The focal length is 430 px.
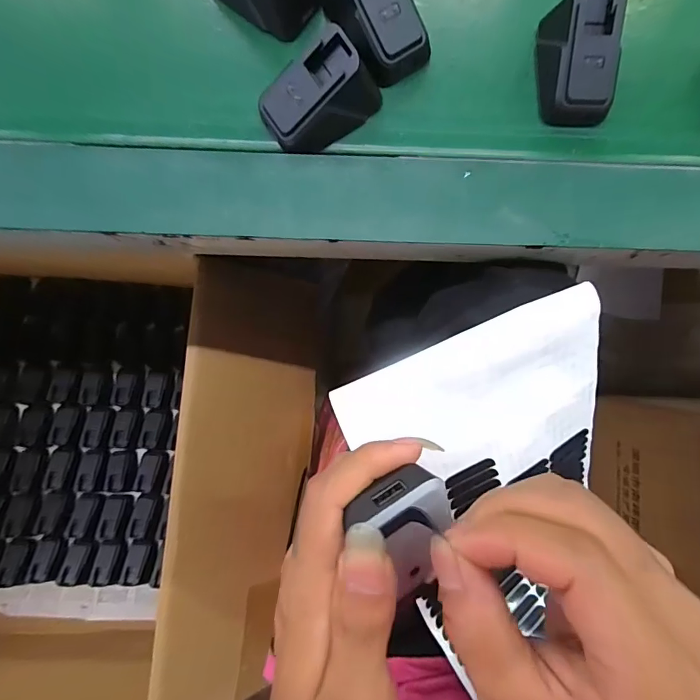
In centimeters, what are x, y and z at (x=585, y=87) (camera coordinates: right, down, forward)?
(13.8, -15.4, 23.4)

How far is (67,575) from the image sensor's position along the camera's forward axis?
728 millimetres

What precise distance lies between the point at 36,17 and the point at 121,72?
325 mm

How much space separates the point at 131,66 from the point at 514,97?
210.4 cm

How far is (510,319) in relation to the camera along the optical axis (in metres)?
0.247

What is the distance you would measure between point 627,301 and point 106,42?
2.087 m

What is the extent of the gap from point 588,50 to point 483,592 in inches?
10.96

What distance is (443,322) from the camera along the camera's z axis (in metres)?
0.292

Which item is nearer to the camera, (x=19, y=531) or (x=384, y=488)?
(x=384, y=488)

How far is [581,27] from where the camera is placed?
0.731 feet

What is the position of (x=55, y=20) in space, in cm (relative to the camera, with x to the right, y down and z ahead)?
(-103.1, -117.4, 159.4)

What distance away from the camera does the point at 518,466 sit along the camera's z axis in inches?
11.12

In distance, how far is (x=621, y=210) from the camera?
9.79 inches

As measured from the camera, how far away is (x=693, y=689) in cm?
11.0

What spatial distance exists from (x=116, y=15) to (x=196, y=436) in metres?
1.938

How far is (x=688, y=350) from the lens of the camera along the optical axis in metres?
0.930

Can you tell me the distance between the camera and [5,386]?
765 millimetres

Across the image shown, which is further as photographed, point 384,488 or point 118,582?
point 118,582

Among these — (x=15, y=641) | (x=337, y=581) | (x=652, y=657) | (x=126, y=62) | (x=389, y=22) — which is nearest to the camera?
(x=652, y=657)

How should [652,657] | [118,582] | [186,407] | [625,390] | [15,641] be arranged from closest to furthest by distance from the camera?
[652,657], [186,407], [118,582], [15,641], [625,390]

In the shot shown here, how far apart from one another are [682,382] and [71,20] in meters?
2.290

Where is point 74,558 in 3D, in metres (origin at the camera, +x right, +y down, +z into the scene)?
(-0.422, 0.321, 0.736)

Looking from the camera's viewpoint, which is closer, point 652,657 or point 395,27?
point 652,657
